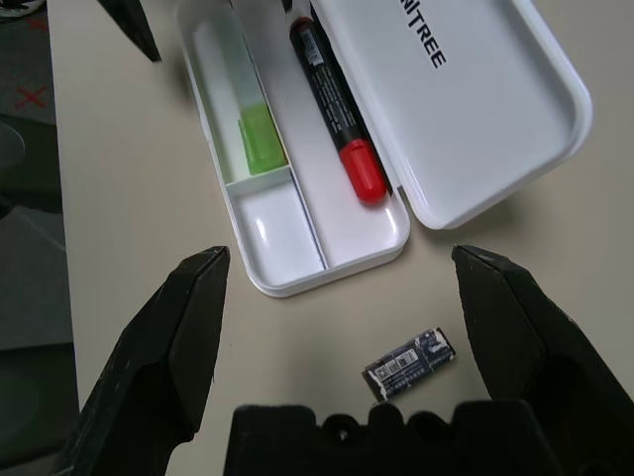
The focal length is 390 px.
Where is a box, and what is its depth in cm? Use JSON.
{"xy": [337, 271], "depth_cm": 19.5}
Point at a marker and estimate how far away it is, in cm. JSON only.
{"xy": [337, 110], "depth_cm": 21.6}
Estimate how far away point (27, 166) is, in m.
0.38
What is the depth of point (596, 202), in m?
0.21
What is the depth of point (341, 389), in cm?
18.7
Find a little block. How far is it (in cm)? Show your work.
Position in the image: (408, 363)
Edge pixels: (370, 388), (447, 340)
Span in pixels = sqrt((447 - 370)^2 + (388 - 340)^2) = 91 px
Real span: about 4.3 cm
Depth = focal length * real span / span in pixels = 390 * 4.3 / 91 = 18.4 cm
